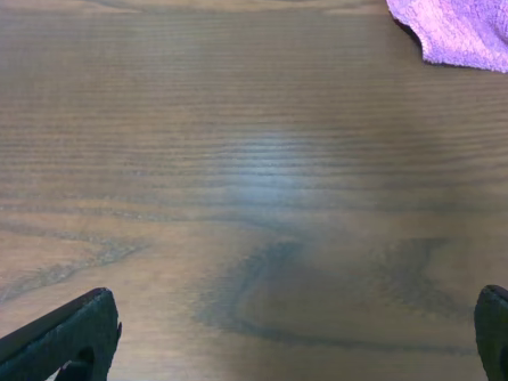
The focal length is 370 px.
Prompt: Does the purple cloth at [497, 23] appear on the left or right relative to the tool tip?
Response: Right.

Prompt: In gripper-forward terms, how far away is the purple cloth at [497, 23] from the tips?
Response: 0.20 meters.

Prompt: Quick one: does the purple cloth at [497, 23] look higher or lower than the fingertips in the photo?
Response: Higher.

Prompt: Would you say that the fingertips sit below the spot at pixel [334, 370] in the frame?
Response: No.

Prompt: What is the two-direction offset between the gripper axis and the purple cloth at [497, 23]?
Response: 0.14 meters right, then 0.06 meters up.

